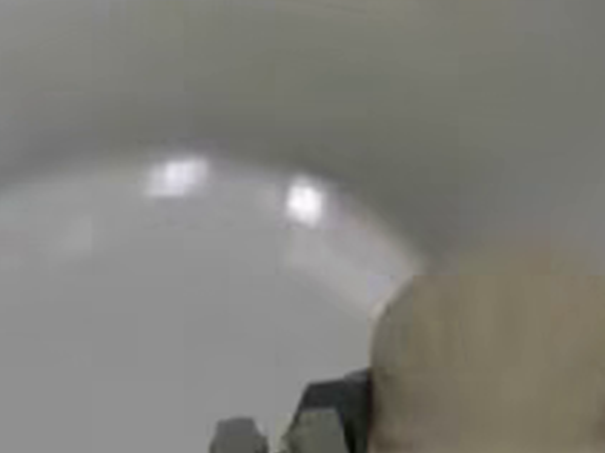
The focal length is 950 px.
<question>Is the separation between the spot at (x=592, y=187) and the camera under 100 cm?
(a) Yes
(b) No</question>
<answer>a</answer>
<question>In this picture, how far from the camera is the spot at (x=371, y=291)?
(a) 68 cm
(b) 45 cm</question>
<answer>b</answer>
<question>What depth would a depth sensor at the camera report for the spot at (x=465, y=193)?
(a) 84 cm
(b) 46 cm
(c) 152 cm</question>
<answer>b</answer>
<question>From the camera, how far is the spot at (x=270, y=411)?
(a) 94 cm
(b) 45 cm
(c) 21 cm</question>
<answer>b</answer>
<question>In this photo, does the spot at (x=61, y=61) lie less than 100 cm from the point the shot was taken from?
(a) Yes
(b) No</question>
<answer>a</answer>
<question>How far does the spot at (x=388, y=67) sit from the spot at (x=465, y=193)?
(a) 35 cm
(b) 3 cm
(c) 16 cm
(d) 7 cm</question>
<answer>d</answer>
<question>Can you measure the spot at (x=270, y=411) to the spot at (x=61, y=61)?
(a) 30 cm
(b) 51 cm
(c) 18 cm</question>
<answer>c</answer>
<question>does the spot at (x=24, y=299) sit further than 20 cm away from the lens
(a) Yes
(b) No</question>
<answer>a</answer>
